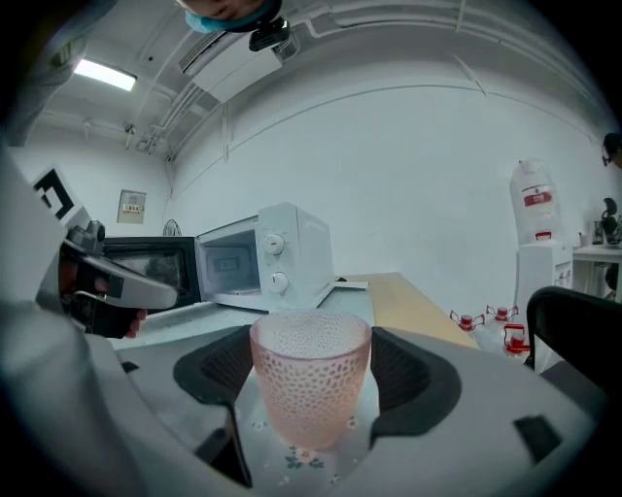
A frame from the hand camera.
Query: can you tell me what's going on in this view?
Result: a pinkish textured cup sits between two dark gripper fingers, above a pale surface with a flower pattern. behind it there's a white microwave with its door open, and another gripper-like device is off to the left. a water dispenser and some big bottles with red tops are over on the right, against a white wall.
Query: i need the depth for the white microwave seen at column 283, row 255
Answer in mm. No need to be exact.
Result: Maybe 279 mm.
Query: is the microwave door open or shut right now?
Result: it's open.
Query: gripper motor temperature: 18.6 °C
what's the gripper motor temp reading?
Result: 18.6 °c
